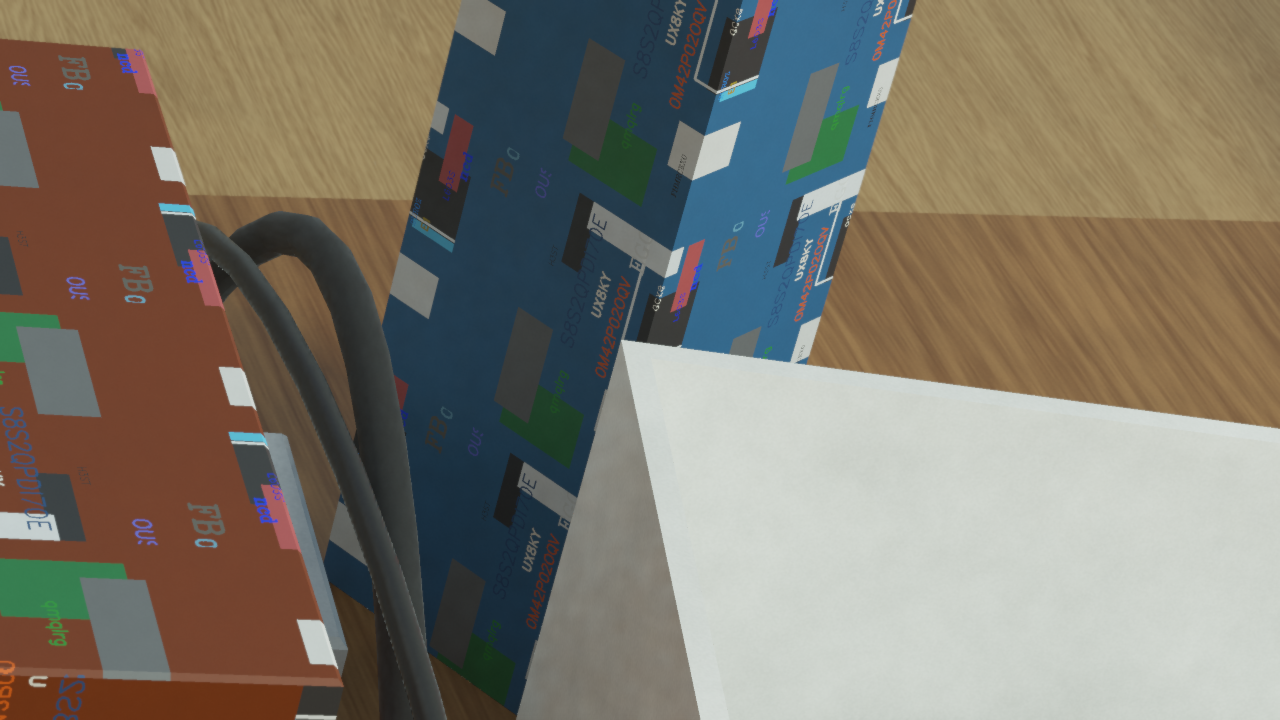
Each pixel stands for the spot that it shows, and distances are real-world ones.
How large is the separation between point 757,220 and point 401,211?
251 mm

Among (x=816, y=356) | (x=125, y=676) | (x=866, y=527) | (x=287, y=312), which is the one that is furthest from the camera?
(x=816, y=356)

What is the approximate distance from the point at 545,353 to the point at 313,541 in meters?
0.068

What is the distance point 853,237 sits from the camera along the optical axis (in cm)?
135.9

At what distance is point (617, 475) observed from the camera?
103.6cm

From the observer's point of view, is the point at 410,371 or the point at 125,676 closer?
the point at 125,676

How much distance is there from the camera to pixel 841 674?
1.102 metres

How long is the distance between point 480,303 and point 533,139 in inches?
1.82

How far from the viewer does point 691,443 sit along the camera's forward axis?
3.479 feet

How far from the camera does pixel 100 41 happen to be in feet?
8.488

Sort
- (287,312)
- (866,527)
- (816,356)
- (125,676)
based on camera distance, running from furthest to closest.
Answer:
(816,356), (866,527), (287,312), (125,676)

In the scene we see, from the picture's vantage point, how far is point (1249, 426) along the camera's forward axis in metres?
1.083

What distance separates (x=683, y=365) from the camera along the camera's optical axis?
41.28 inches

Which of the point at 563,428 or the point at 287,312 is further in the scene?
the point at 563,428

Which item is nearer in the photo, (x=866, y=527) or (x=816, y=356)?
(x=866, y=527)

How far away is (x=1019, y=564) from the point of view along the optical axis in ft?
3.576

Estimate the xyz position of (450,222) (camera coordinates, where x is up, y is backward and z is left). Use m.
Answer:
(0.032, -1.096, 0.044)

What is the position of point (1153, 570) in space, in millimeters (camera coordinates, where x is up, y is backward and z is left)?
(-48, -1096, -118)

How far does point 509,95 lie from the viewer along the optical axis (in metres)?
1.073

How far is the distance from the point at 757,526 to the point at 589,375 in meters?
0.051

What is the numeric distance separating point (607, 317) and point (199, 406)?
382 millimetres

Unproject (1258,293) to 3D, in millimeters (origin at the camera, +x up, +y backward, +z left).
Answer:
(19, -1388, -180)

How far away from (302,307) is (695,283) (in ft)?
0.699
